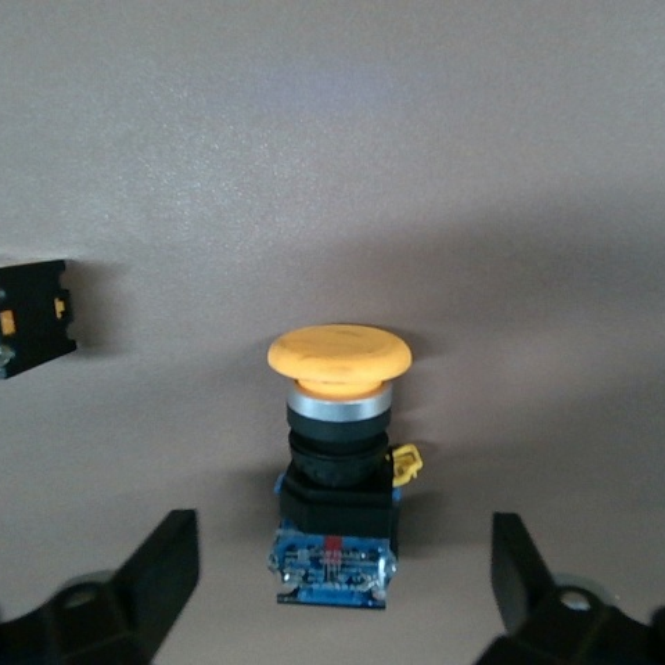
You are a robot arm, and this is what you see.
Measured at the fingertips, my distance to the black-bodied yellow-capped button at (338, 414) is 2 inches.
